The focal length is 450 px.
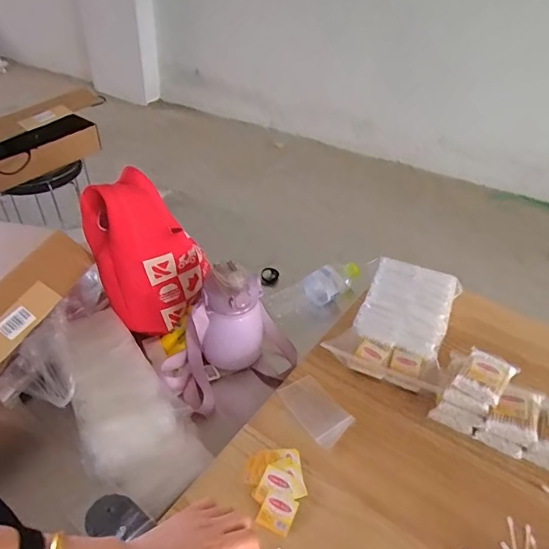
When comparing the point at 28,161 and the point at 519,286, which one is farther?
the point at 519,286

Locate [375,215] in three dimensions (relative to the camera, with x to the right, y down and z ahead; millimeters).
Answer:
(457, -267, 2176)

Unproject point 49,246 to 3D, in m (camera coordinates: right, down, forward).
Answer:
(-0.364, -0.045, 0.689)

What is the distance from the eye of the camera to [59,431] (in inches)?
26.16

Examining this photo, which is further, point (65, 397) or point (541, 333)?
point (541, 333)

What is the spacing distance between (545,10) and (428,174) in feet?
2.283

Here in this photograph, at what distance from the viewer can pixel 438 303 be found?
28.79 inches

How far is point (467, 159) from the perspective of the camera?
2316 millimetres

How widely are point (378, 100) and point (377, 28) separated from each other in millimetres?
303

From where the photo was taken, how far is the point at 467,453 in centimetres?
61.1

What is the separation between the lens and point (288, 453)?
58.2 cm

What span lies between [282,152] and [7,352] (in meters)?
1.734

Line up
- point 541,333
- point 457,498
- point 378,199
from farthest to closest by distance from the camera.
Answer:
point 378,199 > point 541,333 > point 457,498

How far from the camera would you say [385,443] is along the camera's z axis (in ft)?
2.001

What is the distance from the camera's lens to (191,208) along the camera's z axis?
3.730ft

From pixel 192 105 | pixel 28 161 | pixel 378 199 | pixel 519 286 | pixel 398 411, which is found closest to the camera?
pixel 398 411

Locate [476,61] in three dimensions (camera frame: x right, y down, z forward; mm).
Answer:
(836, -890, 2064)

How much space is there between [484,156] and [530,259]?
0.634 metres

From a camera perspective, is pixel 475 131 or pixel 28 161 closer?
pixel 28 161

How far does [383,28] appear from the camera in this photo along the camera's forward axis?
198.5 centimetres

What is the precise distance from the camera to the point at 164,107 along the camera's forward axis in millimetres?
2418

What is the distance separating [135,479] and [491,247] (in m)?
1.813

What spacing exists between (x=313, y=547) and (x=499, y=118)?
2.178 m
